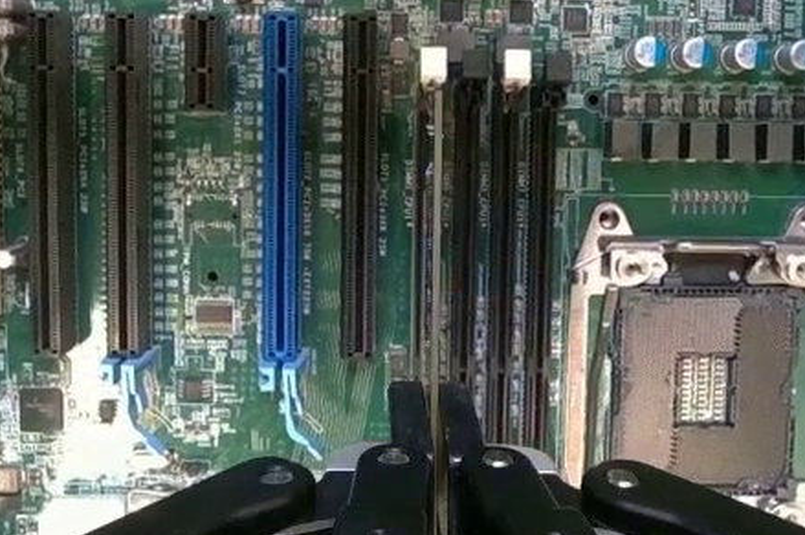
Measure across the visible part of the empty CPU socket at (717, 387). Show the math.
Physical size ≈ 4.8 cm
Opposite edges: (619, 383), (791, 390)
Size in the image = √((791 − 619)² + (390 − 383)²) = 172 px
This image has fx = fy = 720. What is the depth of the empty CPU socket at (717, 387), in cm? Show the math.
Depth = focal length × physical size ÷ size in the image = 720 × 4.8 ÷ 172 = 20.1 cm
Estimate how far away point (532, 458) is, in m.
0.12
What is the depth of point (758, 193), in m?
0.20
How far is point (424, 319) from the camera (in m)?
0.20
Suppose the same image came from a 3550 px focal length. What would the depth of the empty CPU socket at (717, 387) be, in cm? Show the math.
Depth = focal length × physical size ÷ size in the image = 3550 × 4.8 ÷ 172 = 99.1 cm
